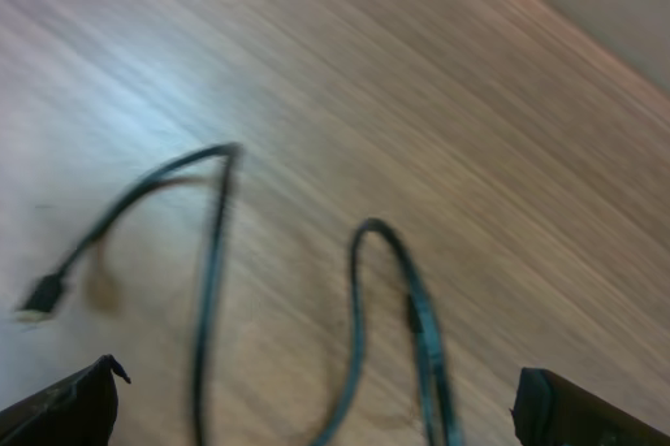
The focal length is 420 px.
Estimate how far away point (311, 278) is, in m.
0.243
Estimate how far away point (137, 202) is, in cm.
24.4
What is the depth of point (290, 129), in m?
0.262
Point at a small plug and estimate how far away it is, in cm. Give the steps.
Location: (35, 310)
Edge pixels: (27, 321), (61, 275)
Apparent span = √((61 - 27)² + (321 - 275)²) = 57 px
Real span ≈ 3.1 cm
Depth = focal length × real span / apparent span = 420 × 3.1 / 57 = 22.8 cm
